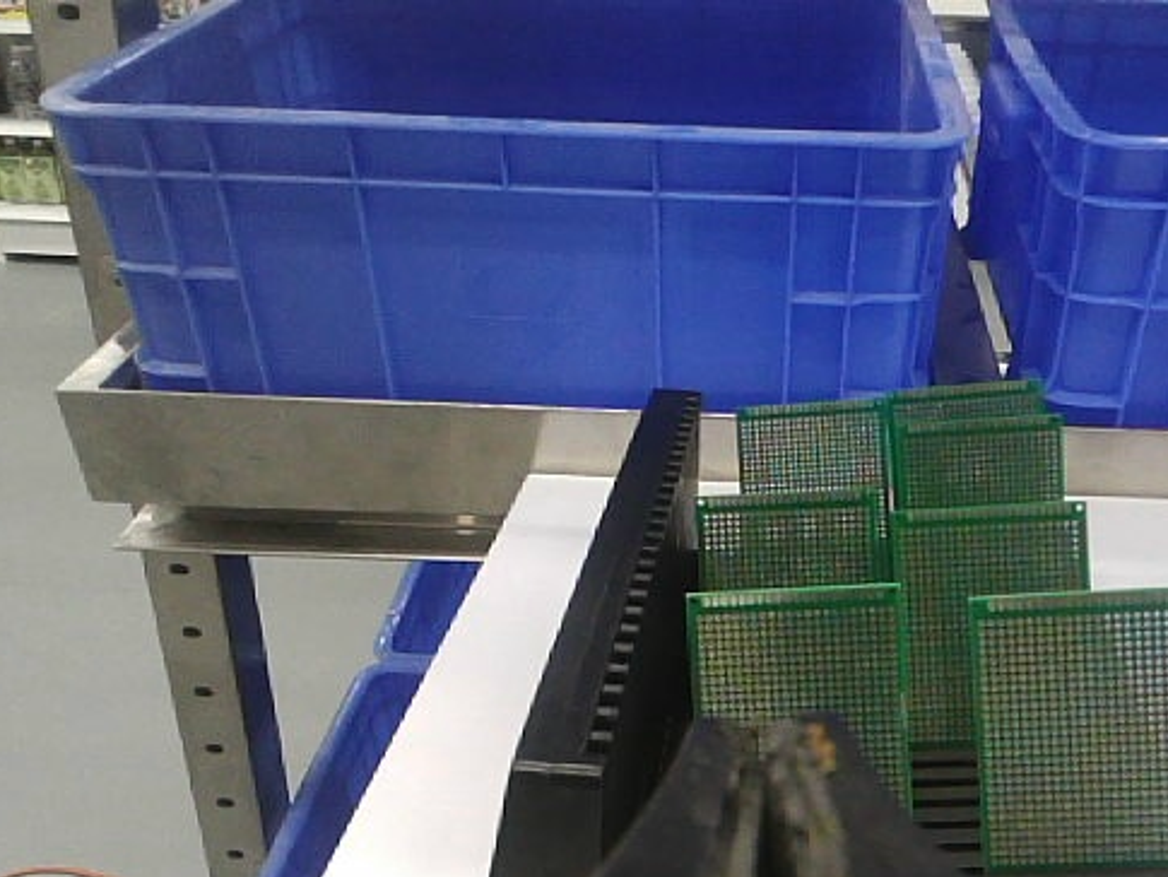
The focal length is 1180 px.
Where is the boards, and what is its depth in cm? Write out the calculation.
Position in the image: (1082, 726)
Opposite edges: (1083, 590), (1096, 867)
Span in the image = sqrt((1096 - 1083)^2 + (867 - 590)^2) = 277 px
Physical span ≈ 7.6 cm
Depth = focal length * physical span / span in the image = 1180 * 7.6 / 277 = 32.4 cm
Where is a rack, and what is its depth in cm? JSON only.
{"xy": [562, 832], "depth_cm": 25.8}
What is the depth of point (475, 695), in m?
0.436
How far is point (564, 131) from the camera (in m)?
0.528
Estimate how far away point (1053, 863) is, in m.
0.322
